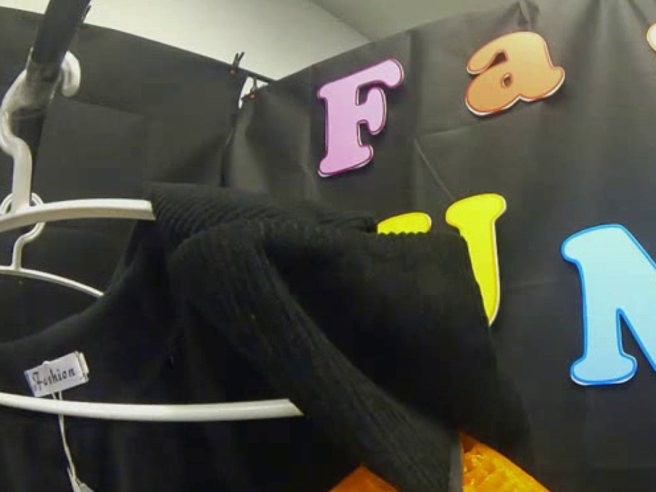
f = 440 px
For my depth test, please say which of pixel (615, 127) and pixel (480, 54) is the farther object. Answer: pixel (480, 54)
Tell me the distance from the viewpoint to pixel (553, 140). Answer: about 682 mm
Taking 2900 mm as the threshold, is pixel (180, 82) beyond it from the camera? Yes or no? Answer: no
